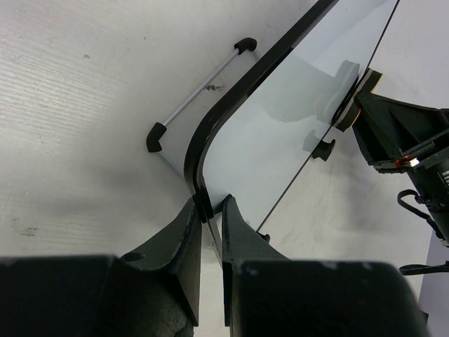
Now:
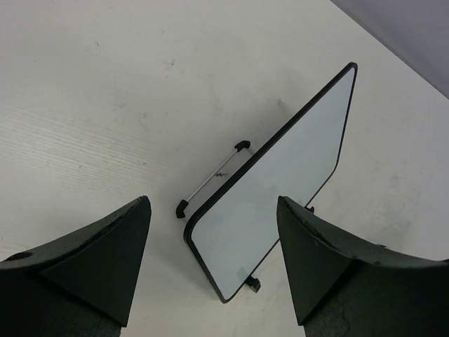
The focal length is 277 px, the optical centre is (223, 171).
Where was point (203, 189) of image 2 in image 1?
[188, 108]
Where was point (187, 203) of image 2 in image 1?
[165, 128]
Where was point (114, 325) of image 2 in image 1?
on the gripper
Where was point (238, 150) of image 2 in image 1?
[239, 52]
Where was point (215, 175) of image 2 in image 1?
[205, 87]
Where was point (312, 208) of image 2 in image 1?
[327, 142]
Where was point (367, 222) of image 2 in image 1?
hidden
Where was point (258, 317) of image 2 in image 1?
hidden
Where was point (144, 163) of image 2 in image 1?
[86, 57]
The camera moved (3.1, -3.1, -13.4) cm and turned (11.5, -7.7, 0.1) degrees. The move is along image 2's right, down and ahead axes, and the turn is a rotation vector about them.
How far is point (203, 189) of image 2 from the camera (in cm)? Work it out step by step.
Match in image 1: (188, 108)
Lens distortion: small
Without the rotation = (188, 108) rotated by (-11.5, 7.7, -0.1) degrees = (226, 165)
Shift in y = 165 - 189 = -24 px
Pixels from centre = 165 - 171 = -6 px
Depth = (focal length * move down - pixels from centre * move ahead) / shift = (277 * (-3.1) - (-6) * (-13.4)) / (-24) = (-858.7 - 80.4) / (-24) = -939.1 / (-24) = 39.1 cm
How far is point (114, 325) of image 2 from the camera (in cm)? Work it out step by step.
Match in image 1: it moves with the camera, so can't triangulate
Depth by eye ≈ 10.0 cm
